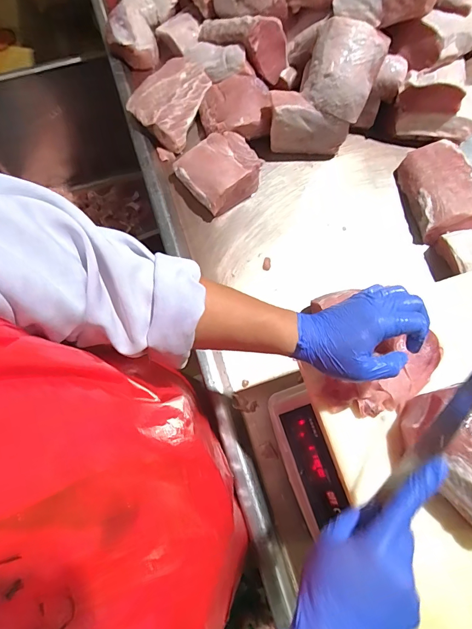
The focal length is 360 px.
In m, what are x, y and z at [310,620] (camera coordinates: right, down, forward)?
(0.057, 0.236, 0.277)

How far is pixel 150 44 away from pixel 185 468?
3.030 feet

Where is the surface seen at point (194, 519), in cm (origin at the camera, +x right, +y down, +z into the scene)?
(-3.4, 17.0, 29.9)

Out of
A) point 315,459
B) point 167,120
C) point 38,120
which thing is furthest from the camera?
point 38,120

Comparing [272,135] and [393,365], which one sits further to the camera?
[272,135]

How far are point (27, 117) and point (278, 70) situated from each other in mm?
898

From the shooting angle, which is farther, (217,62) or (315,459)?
(217,62)

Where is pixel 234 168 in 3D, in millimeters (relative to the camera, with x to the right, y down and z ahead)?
(-4, -274, 676)

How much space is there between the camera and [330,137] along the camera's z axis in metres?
0.709

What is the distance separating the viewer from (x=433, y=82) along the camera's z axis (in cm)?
65.5

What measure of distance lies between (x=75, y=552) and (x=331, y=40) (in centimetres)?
79.2

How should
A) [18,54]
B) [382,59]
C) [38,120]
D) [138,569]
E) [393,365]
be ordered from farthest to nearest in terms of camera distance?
[18,54], [38,120], [382,59], [393,365], [138,569]

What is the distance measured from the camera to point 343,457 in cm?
40.7

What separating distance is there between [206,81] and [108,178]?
35.01 inches

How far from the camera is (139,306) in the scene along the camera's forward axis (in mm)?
341

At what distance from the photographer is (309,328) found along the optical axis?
0.377 metres

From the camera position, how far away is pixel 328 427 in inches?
16.36

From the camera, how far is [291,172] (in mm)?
749

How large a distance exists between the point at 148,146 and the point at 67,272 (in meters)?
0.582

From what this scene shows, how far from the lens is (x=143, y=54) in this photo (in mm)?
827

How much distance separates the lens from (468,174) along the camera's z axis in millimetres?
651

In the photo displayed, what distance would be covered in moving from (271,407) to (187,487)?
10.57 inches

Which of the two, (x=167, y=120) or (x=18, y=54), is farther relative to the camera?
(x=18, y=54)
